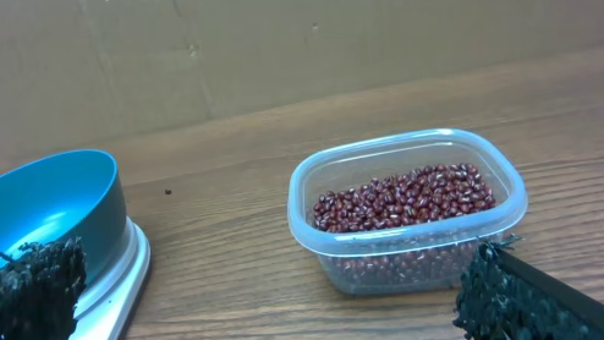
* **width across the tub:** 153 millimeters
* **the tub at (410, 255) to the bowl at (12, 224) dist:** 358 millimeters
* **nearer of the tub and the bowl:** the tub
